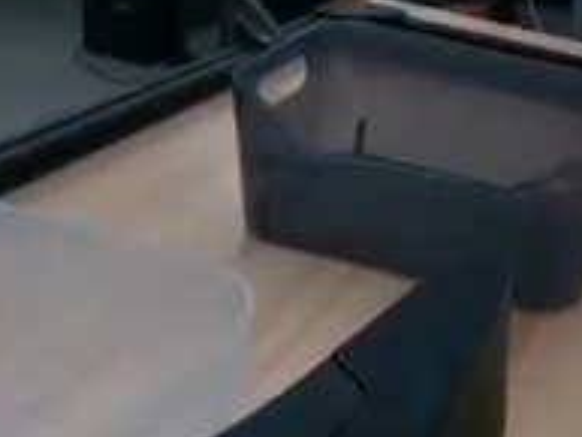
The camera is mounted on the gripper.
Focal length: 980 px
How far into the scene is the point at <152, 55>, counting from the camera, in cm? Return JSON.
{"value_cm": 314.9}
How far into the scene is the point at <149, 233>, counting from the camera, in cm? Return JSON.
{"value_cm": 50.6}
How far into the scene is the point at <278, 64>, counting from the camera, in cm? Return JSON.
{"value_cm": 53.6}
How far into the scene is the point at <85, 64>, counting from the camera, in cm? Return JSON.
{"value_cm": 309.2}
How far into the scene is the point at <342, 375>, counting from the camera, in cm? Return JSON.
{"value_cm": 7.5}
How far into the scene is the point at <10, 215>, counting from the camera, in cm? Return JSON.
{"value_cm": 36.1}
